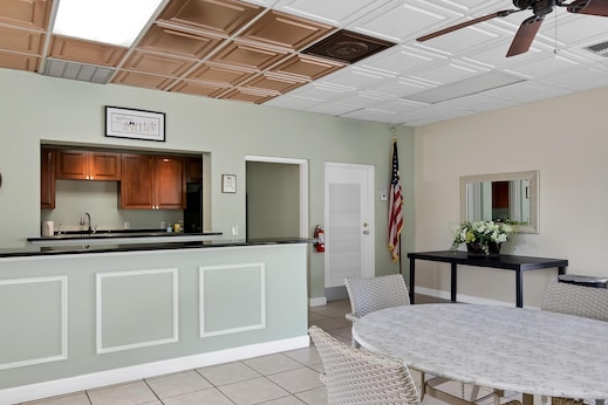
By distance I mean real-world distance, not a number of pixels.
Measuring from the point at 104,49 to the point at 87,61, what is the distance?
40 centimetres

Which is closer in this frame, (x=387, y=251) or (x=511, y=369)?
(x=511, y=369)

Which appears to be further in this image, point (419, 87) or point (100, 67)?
point (419, 87)

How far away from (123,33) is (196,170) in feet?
13.1

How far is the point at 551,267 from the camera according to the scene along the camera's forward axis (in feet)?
17.5

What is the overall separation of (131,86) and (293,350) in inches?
132

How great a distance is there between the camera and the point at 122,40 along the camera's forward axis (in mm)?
3662

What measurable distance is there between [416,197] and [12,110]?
227 inches

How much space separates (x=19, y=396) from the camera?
9.67ft

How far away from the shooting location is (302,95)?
5423 millimetres

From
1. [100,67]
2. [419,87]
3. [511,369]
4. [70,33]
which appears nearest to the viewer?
[511,369]

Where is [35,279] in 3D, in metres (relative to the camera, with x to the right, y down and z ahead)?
(-1.90, 0.54, 3.04)

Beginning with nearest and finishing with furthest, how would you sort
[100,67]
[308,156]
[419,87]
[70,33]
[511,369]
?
[511,369] → [70,33] → [100,67] → [419,87] → [308,156]

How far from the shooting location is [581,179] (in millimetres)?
5360

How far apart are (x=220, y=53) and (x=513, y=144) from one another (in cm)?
409

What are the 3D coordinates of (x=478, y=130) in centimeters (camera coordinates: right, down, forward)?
(246, -102, 647)

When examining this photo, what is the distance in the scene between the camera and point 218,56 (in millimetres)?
4055

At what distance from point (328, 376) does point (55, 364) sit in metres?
2.37

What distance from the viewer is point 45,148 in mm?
6175

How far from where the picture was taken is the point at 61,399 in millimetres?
3018

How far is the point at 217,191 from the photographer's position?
5590 millimetres

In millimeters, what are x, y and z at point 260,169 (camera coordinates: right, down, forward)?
(-777, -594, 7907)

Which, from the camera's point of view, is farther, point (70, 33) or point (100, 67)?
point (100, 67)
